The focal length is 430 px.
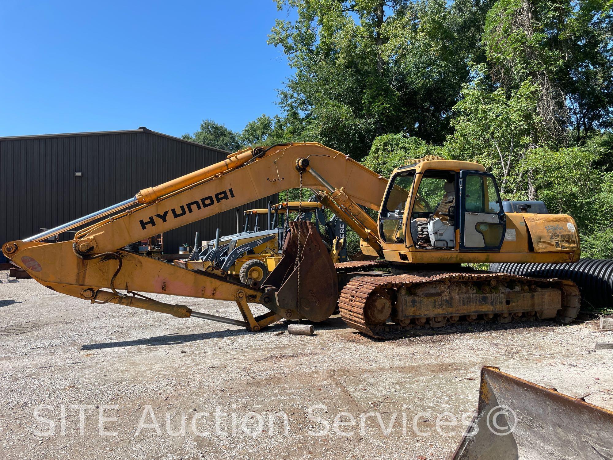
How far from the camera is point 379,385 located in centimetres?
462

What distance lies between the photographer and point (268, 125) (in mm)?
43438

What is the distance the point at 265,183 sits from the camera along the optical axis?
275 inches

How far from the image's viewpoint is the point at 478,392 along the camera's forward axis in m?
4.48

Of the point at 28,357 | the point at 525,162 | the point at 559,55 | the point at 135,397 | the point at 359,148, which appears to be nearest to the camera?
the point at 135,397

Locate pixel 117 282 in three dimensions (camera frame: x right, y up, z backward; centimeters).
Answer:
(-277, -77, -630)

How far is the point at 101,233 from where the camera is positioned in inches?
243

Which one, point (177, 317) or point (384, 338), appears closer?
point (384, 338)

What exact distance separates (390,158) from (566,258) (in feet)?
41.4

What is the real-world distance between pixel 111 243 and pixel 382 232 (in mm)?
4413

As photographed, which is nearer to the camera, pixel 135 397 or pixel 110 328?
pixel 135 397

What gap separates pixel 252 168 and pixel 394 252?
279 centimetres

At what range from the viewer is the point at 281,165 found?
280 inches

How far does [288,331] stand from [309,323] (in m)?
0.81

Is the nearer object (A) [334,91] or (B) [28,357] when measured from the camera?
(B) [28,357]

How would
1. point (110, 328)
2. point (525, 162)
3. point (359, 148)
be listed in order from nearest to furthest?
1. point (110, 328)
2. point (525, 162)
3. point (359, 148)

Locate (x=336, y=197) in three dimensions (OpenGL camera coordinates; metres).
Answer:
(0.53, 0.57, -7.45)

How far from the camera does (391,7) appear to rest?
26734 mm

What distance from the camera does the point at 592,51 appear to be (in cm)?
2167

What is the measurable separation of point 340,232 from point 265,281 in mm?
6889

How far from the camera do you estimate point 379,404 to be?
413 centimetres

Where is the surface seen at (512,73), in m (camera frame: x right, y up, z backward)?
(8.96, 6.78, -18.59)

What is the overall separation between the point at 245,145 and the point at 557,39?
112 ft
